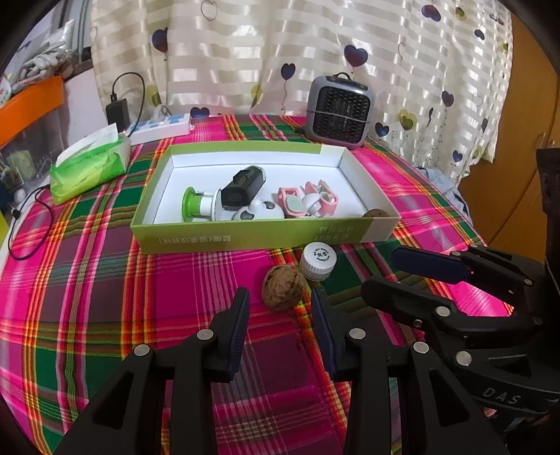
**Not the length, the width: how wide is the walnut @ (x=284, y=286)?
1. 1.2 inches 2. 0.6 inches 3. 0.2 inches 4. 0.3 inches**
1

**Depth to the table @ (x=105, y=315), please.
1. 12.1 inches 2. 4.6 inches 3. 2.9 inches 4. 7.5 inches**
2

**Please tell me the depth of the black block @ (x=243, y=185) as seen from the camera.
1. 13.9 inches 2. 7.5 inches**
2

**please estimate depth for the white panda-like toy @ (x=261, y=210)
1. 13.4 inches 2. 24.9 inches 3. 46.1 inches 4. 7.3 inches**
4

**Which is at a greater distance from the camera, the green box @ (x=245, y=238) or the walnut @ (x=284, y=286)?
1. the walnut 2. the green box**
2

